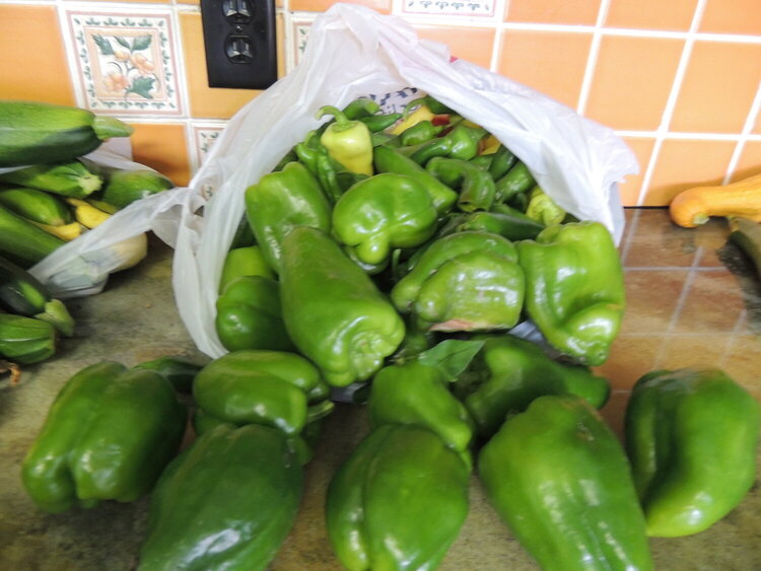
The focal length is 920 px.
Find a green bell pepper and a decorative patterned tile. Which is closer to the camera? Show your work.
Green bell pepper: pixel (105, 438), depth ≈ 58.2 cm
Decorative patterned tile: pixel (126, 62), depth ≈ 84.0 cm
Comparison: 58.2 < 84.0
Answer: green bell pepper
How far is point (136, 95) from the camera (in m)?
0.86
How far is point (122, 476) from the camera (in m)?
0.58
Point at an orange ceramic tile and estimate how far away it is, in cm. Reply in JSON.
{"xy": [199, 77], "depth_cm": 85.4}
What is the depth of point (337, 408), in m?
0.69
